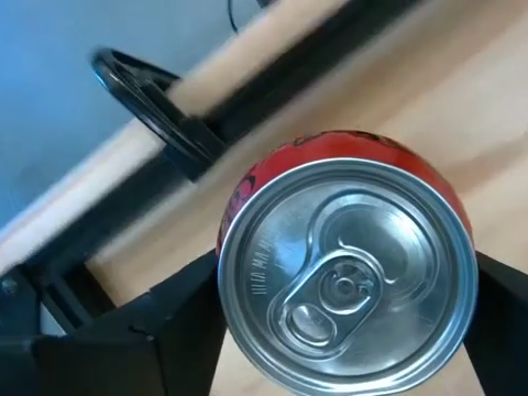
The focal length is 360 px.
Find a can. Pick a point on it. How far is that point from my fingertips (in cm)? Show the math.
Where the fingertips would meet: pixel (339, 263), depth ≈ 11.0 cm
Can: pixel (349, 264), depth ≈ 7.8 cm
Forward = object depth − fingertip depth = 7.8 − 11.0 = -3.2 cm
Right of the fingertips ≈ -0.1 cm
Down from the fingertips ≈ -0.5 cm
Straight-line distance = √(forward² + right² + down²) = √((-3.2)² + (-0.1)² + (-0.5)²) = 3.2 cm
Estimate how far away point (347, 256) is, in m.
0.078
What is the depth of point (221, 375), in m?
0.218
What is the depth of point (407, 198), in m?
0.076
